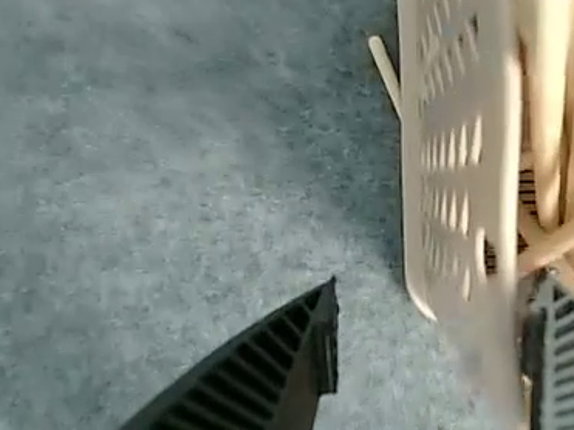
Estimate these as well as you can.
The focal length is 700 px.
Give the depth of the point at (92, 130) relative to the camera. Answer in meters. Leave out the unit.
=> 0.301
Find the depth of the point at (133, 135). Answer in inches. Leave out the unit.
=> 11.7
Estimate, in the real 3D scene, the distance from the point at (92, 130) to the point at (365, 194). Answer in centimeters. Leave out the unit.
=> 11.8
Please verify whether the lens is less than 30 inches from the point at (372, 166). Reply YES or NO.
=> YES
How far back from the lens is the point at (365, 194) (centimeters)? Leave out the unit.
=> 27.6
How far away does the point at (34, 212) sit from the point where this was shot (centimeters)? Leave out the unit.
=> 30.7
